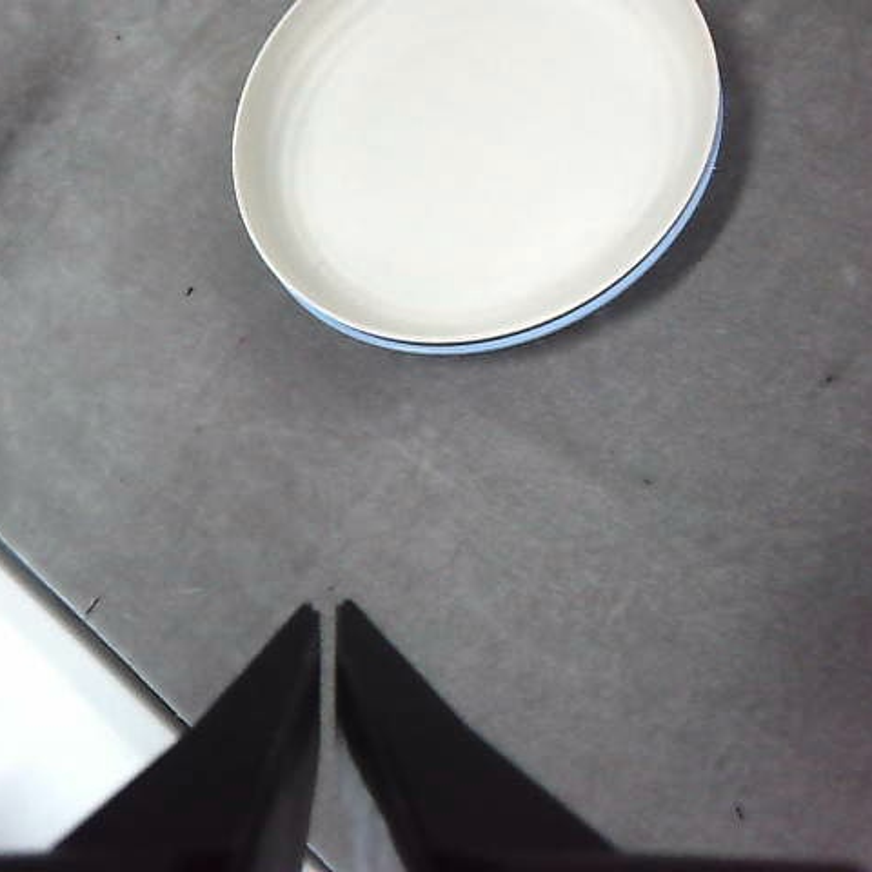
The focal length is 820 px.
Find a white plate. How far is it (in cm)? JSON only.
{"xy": [476, 166], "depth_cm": 36.7}
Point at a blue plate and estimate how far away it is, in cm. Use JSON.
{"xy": [525, 336], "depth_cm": 32.4}
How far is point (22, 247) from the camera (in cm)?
45.2
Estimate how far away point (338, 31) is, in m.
0.414
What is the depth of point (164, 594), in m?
0.362
